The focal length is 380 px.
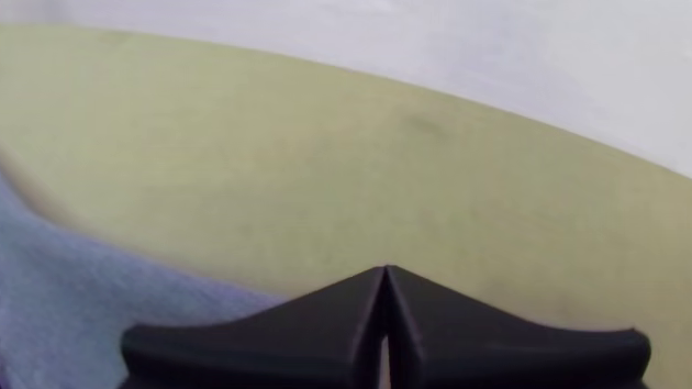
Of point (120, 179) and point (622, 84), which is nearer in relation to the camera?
point (120, 179)

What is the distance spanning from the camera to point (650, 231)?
19.2 centimetres

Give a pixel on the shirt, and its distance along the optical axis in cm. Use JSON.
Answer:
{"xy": [113, 288], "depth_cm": 15.5}

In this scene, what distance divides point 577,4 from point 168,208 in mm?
361

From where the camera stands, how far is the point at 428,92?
25.6cm

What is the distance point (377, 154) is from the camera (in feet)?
0.721

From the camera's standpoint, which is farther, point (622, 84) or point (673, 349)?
point (622, 84)

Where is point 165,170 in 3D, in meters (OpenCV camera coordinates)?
(-0.108, -0.013, 0.206)

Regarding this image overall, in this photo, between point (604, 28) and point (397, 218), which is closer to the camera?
point (397, 218)

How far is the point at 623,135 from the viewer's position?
34.3 centimetres

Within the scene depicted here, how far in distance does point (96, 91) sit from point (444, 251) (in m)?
0.283

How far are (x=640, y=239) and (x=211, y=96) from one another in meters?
0.305

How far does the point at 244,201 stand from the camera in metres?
0.197

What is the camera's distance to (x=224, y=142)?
22.1 centimetres

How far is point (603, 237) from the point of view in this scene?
0.190 m

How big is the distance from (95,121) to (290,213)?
0.565 ft

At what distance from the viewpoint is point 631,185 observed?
21.5 centimetres

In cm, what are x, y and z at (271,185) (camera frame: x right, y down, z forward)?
(-4.1, -0.5, 20.4)
